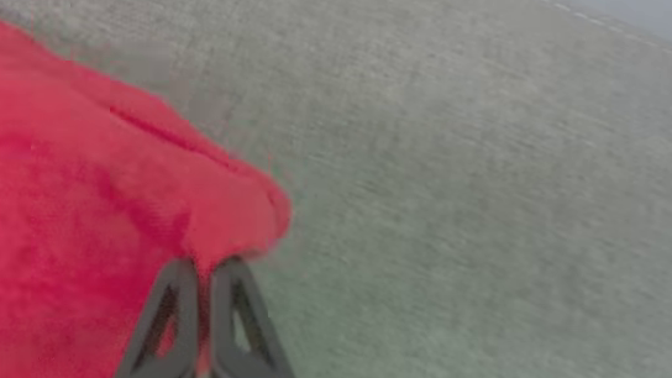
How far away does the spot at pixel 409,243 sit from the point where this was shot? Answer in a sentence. Along the camera's viewing axis, the spot at pixel 409,243 is 19.2 cm out.
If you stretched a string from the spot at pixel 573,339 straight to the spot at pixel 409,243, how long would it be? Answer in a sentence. The spot at pixel 573,339 and the spot at pixel 409,243 sit about 5.7 cm from each other.
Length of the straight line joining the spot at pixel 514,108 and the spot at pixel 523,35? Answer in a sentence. The distance from the spot at pixel 514,108 to the spot at pixel 523,35 is 2.7 cm.
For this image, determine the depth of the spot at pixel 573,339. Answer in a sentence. Seen from the camera, the spot at pixel 573,339 lies at a depth of 20.3 cm.
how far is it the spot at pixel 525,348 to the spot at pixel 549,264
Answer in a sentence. A string stretched from the spot at pixel 525,348 to the spot at pixel 549,264 would measure 2.7 cm.
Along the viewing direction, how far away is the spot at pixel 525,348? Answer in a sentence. In this image, the depth of the spot at pixel 525,348 is roughly 19.7 cm.
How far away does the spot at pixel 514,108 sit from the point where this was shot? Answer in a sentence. The spot at pixel 514,108 sits 21.3 cm from the camera.
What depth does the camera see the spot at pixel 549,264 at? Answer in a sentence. The spot at pixel 549,264 sits 20.5 cm from the camera.
